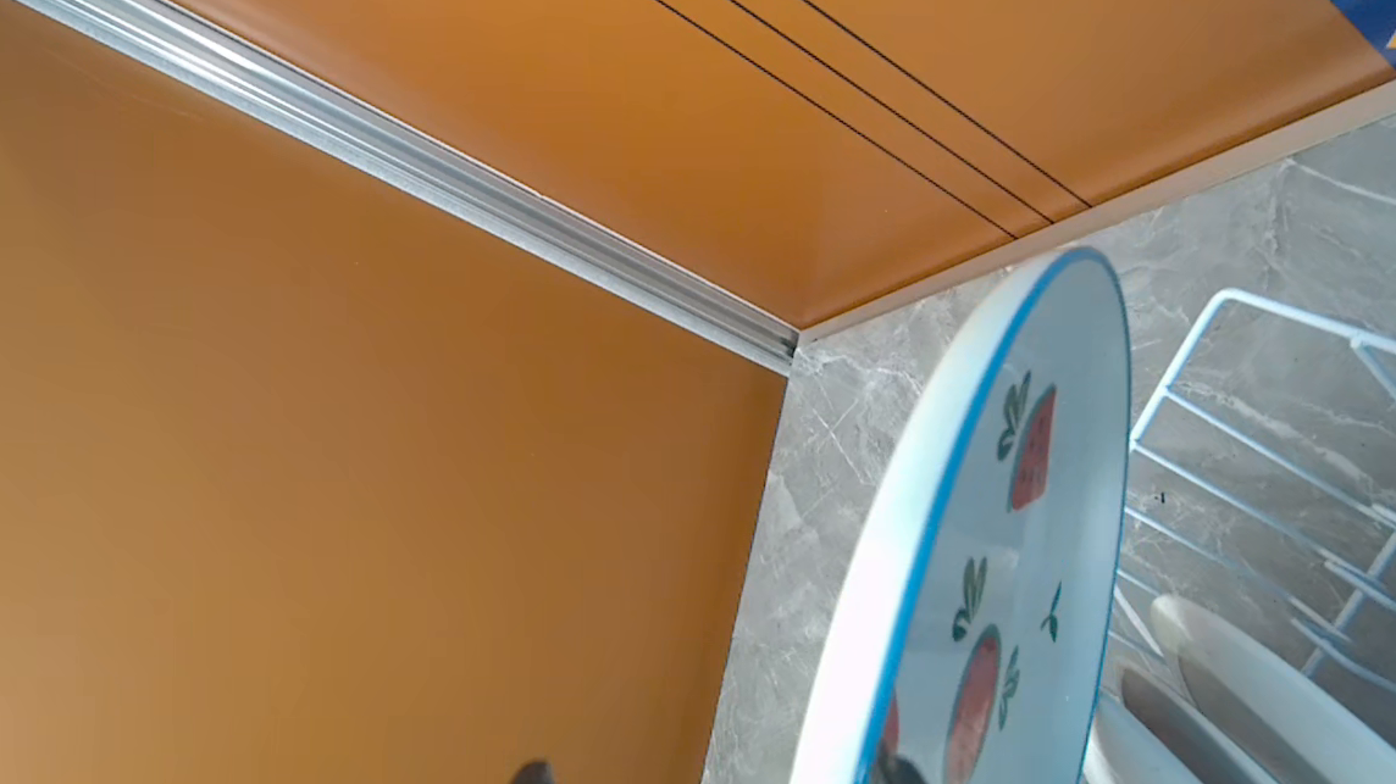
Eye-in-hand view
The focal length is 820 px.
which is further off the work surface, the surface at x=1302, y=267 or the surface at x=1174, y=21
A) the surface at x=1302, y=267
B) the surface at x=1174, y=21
B
